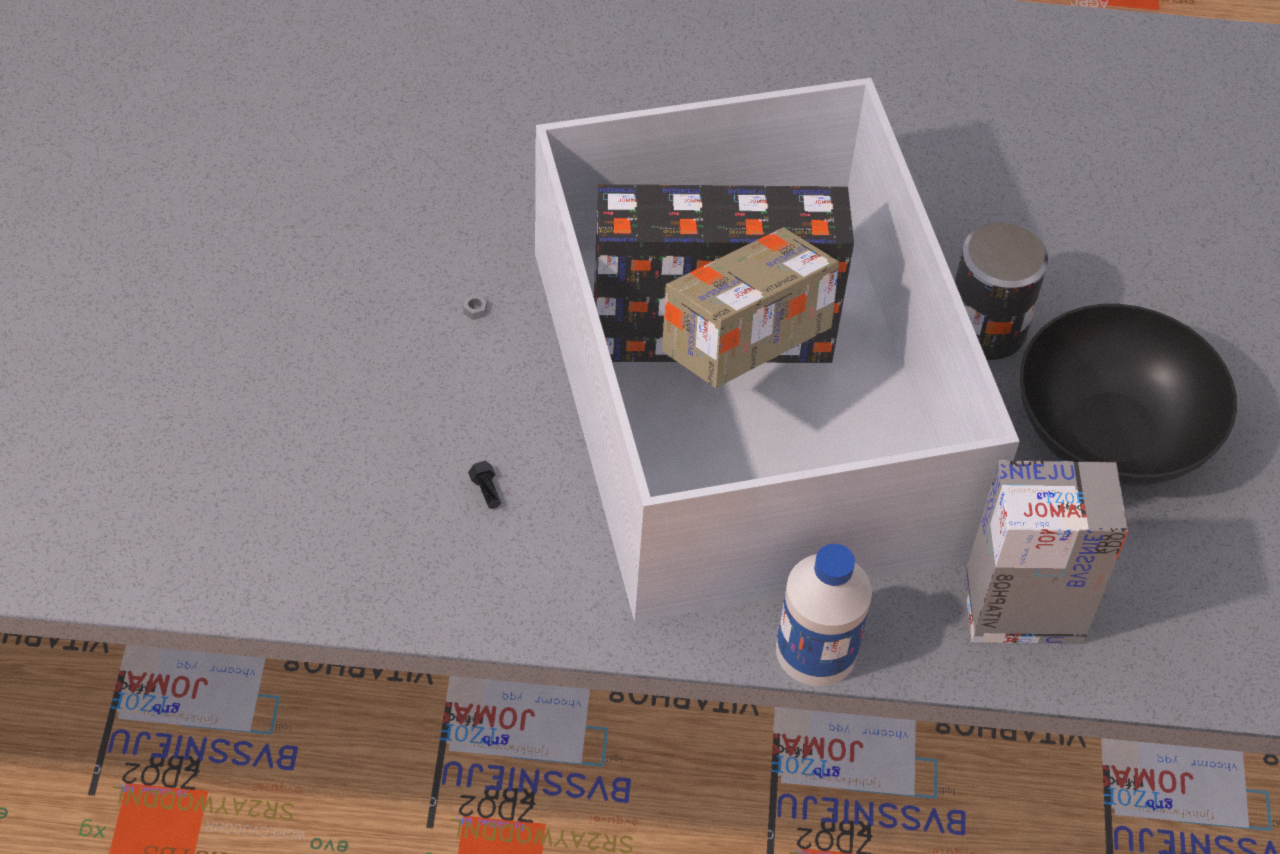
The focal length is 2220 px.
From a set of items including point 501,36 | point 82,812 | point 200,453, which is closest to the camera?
point 200,453

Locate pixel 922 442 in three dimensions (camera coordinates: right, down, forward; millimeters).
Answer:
(245, 13, 1927)

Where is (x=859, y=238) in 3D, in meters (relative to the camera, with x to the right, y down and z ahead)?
(0.202, -0.173, 2.043)

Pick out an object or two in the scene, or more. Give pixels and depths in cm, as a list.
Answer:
- nut (475, 302): 199.5 cm

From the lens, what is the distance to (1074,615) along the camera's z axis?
1.781 meters

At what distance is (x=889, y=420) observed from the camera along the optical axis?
6.362 ft

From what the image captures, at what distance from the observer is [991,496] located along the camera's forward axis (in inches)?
68.56

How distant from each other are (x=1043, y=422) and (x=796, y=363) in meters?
0.222

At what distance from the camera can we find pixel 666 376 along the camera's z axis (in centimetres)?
195.7

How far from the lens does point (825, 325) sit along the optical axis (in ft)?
6.052

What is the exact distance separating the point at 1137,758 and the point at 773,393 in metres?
0.830

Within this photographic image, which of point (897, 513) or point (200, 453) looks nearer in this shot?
point (897, 513)

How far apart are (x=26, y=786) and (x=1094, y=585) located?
127.4cm

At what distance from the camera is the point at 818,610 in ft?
5.596

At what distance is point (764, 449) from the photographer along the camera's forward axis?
191.5 cm

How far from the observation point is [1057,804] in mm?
2483

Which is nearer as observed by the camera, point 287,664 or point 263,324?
point 263,324

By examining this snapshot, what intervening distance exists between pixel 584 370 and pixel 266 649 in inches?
13.66
